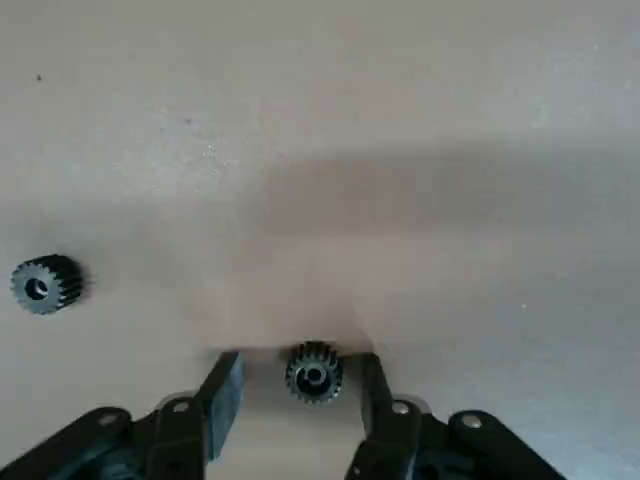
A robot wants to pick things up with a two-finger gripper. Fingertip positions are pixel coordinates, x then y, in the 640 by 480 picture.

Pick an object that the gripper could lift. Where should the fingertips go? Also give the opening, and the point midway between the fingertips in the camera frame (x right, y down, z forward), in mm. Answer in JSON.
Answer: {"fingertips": [[25, 230], [77, 332]], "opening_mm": 45, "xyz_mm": [-107, 15, 152]}

